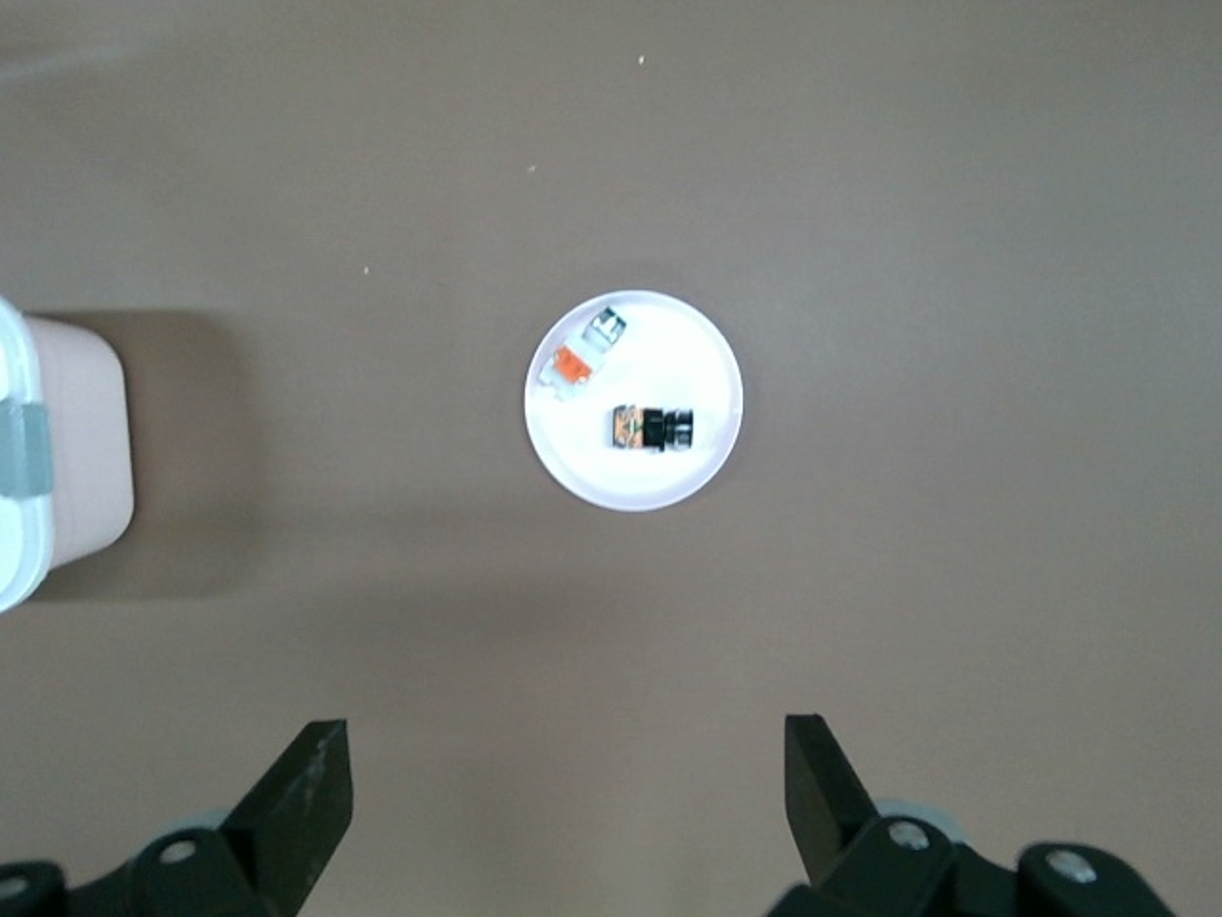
Operator: I need the width of the plate seen at (571, 459).
Robot: around 7.3 inches
Operator: I'd like the distance from the camera to the plate seen at (571, 459).
Robot: around 25.1 inches
Operator: Compute the depth of the switch seen at (653, 430) in camera coordinates.
Robot: around 24.4 inches
